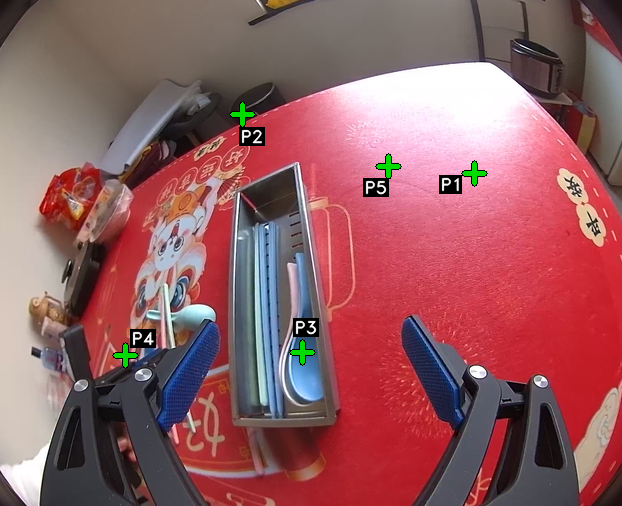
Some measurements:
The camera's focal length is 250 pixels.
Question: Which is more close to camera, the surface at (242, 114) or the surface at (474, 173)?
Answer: the surface at (474, 173)

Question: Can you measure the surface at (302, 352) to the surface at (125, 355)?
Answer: 14.8 inches

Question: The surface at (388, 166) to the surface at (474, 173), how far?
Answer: 4.3 inches

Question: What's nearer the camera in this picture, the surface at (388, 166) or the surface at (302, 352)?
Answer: the surface at (302, 352)

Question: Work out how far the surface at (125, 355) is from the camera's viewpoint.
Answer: 13.3 inches

